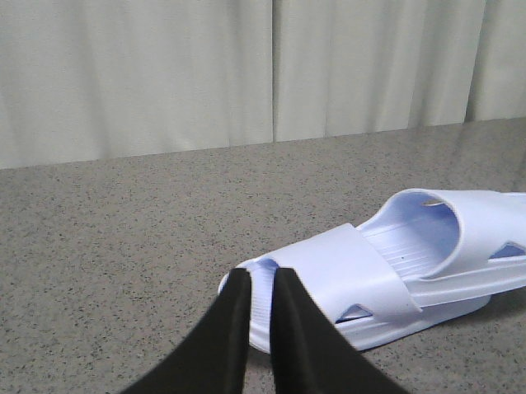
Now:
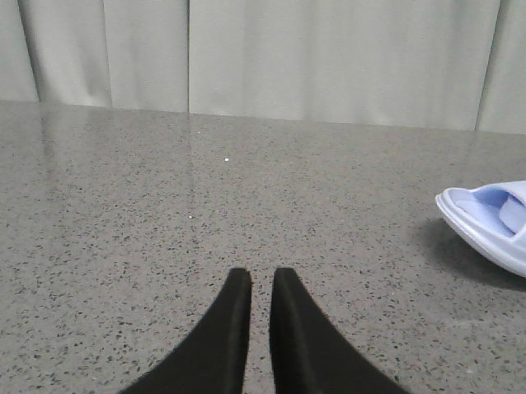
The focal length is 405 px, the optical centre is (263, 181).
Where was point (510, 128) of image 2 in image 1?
[302, 134]
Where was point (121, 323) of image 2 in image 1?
out of view
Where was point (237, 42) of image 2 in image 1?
out of view
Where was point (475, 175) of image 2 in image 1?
[270, 208]
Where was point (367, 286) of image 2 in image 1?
out of view
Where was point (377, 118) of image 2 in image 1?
[181, 143]
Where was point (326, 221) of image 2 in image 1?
[118, 327]
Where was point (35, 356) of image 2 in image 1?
out of view
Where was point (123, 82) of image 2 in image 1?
out of view
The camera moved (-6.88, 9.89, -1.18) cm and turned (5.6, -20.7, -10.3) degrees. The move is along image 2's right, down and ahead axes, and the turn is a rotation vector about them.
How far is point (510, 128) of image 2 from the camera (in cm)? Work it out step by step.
In image 1: (302, 134)
Lens distortion: small
Without the rotation = (302, 134) rotated by (-5.6, 20.7, 10.3) degrees = (466, 194)
Shift in y = 194 - 128 = 66 px
Pixels from centre = 194 - 181 = 13 px
Depth = (focal length * move down - pixels from centre * move ahead) / shift = (405 * 9.89 - 13 * (-1.18)) / 66 = (4005.45 - (-15.34)) / 66 = 4020.79 / 66 = 60.9 cm
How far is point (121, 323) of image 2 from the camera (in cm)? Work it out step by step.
In image 1: out of view, so can't triangulate
Depth by eye ≈ 22.2 cm
